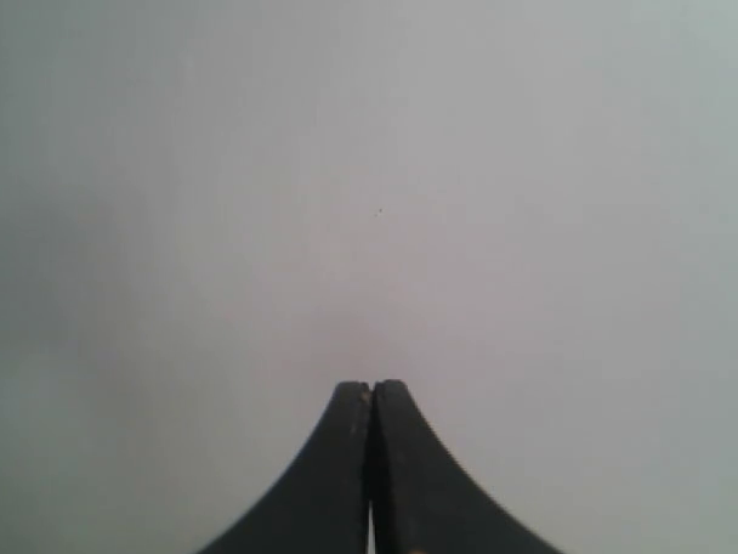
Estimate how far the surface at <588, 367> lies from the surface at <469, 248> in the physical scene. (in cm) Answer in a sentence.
The surface at <469, 248> and the surface at <588, 367> sit about 14.2 cm from each other.
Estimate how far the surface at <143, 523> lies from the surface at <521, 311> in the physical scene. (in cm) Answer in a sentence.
The surface at <521, 311> and the surface at <143, 523> sit about 37.7 cm from each other.
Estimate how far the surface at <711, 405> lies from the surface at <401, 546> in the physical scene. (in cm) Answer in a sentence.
The surface at <401, 546> and the surface at <711, 405> sit about 52.5 cm from each other.
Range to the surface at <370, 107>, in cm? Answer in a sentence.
The camera is separated from the surface at <370, 107> by 45.6 cm.
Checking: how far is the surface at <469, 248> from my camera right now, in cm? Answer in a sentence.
From where the picture was taken, the surface at <469, 248> is about 47.6 cm away.
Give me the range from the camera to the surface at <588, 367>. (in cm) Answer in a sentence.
The camera sees the surface at <588, 367> at a depth of 50.0 cm.
